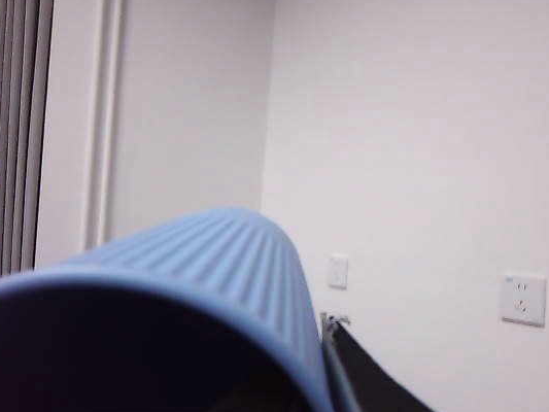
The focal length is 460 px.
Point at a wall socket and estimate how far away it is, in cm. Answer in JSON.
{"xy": [522, 293], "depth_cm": 93.1}
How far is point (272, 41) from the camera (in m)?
1.520
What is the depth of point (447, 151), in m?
1.081
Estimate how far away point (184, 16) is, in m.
1.305
